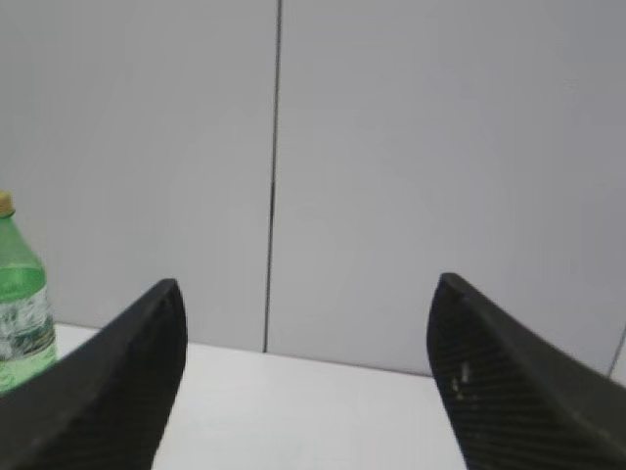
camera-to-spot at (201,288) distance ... 56.2 centimetres
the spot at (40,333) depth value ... 41.9 centimetres
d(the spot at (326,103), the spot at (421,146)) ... 10.1 centimetres
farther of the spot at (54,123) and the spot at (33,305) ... The spot at (54,123)
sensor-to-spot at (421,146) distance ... 46.7 centimetres
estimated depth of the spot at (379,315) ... 54.5 centimetres
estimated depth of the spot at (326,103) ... 46.3 centimetres
